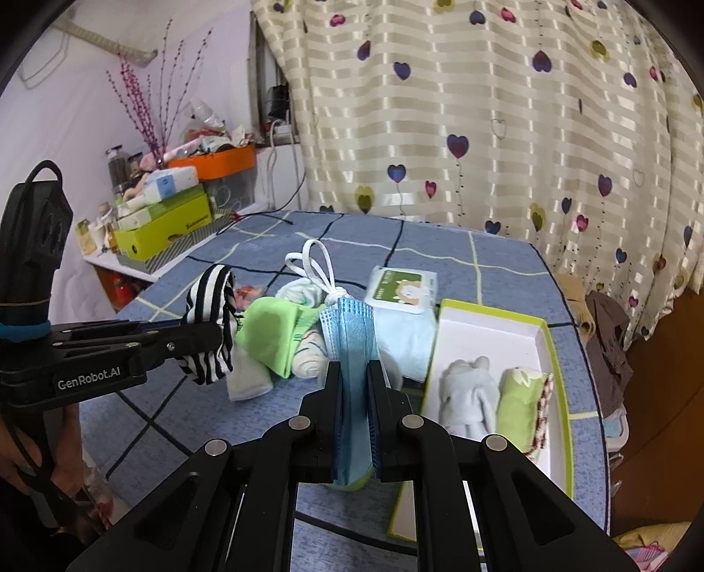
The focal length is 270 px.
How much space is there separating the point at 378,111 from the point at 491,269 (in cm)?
45.0

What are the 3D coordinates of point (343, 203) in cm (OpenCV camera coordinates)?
(-1.9, -26.3, 71.8)

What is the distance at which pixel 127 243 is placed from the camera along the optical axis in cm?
51.6

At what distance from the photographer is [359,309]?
12.0 centimetres

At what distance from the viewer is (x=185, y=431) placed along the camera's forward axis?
223 mm

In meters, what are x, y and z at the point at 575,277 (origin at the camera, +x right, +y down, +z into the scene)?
(0.586, -0.056, 0.527)

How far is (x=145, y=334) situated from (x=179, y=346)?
2.4cm

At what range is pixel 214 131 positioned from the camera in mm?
664

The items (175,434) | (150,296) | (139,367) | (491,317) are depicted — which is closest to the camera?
(139,367)

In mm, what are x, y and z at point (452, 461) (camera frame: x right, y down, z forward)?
(27, 44, 60)

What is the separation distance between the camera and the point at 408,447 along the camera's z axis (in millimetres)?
71

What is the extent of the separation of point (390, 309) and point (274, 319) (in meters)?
0.12

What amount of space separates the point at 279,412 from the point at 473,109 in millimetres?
711

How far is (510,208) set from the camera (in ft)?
1.96

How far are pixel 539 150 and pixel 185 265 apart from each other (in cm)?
88.0

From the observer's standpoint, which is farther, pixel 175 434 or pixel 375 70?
pixel 375 70

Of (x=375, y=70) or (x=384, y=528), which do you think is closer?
(x=384, y=528)

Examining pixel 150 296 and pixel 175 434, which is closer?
pixel 175 434

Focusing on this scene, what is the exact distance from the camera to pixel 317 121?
1.962 feet

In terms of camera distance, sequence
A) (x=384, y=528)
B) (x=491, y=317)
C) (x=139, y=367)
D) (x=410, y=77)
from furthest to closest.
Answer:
1. (x=410, y=77)
2. (x=491, y=317)
3. (x=384, y=528)
4. (x=139, y=367)

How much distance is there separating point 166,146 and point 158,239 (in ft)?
1.59

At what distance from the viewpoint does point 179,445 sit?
208 mm

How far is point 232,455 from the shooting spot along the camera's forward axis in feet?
0.21
